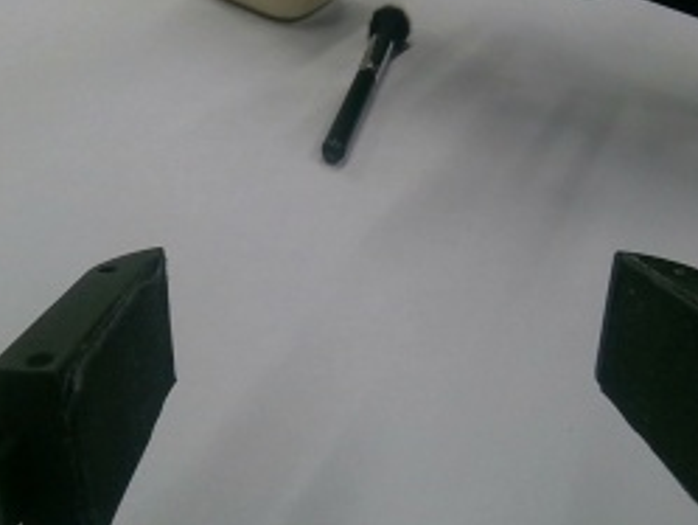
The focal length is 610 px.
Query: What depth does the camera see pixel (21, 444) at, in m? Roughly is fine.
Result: Looks like 0.07 m.
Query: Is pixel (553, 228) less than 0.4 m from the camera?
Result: Yes.
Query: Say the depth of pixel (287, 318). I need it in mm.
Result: About 221 mm.
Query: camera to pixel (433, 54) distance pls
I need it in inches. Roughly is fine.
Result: I'd estimate 15 in.
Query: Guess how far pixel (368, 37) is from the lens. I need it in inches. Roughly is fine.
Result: I'd say 15 in.
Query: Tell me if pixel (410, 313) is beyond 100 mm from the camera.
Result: Yes.
